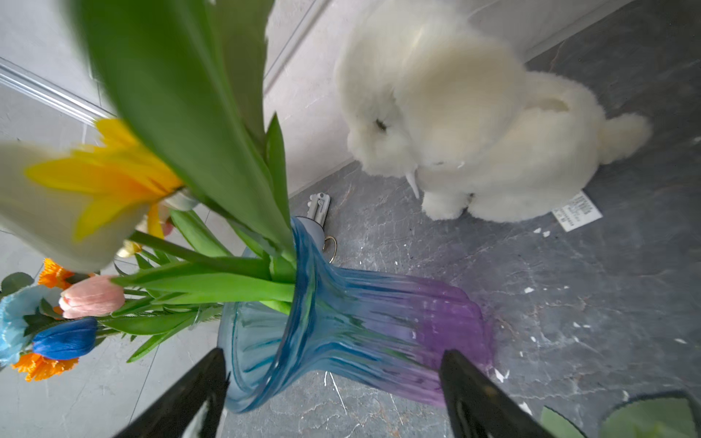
Q: How far must the jaws travel forward to reach the level of the white rabbit near column 473, row 132?
A. 6.6 inches B. 14.3 inches C. 1.4 inches D. 3.1 inches
A: D
Q: Self-check: in my camera frame, up or down to aim at the white rabbit near column 473, row 132?
A. up B. down
A: A
Q: In which direction and by how much should the end effector translate sideways to align with the white rabbit near column 473, row 132?
A. right 2.9 inches B. left 2.9 inches
A: A
